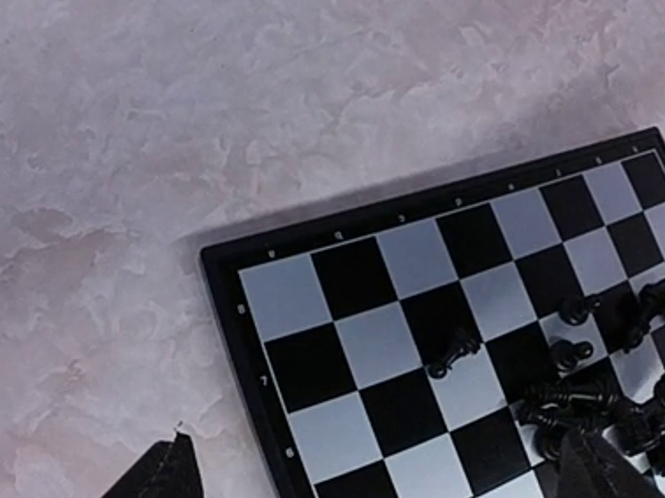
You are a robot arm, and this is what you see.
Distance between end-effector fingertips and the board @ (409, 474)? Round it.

17 cm.

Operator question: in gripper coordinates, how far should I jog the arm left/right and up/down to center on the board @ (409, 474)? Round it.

Right: 2 cm and down: 14 cm.

